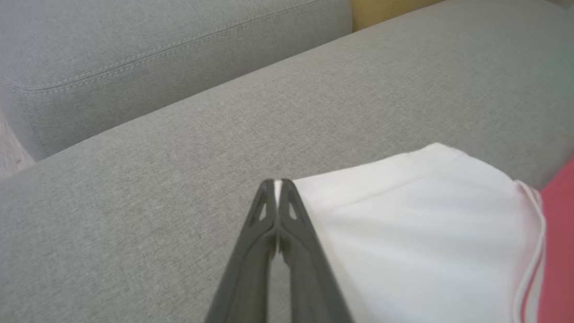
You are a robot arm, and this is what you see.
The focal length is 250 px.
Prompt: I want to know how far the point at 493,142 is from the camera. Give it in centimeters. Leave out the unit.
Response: 20.4

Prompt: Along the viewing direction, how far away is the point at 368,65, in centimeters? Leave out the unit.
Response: 25.7

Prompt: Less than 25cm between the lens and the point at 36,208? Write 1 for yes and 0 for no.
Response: 1

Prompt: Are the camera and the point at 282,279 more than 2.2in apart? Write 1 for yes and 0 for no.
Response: 1

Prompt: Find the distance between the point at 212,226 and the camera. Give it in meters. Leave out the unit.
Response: 0.150

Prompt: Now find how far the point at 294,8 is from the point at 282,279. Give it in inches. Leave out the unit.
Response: 15.6

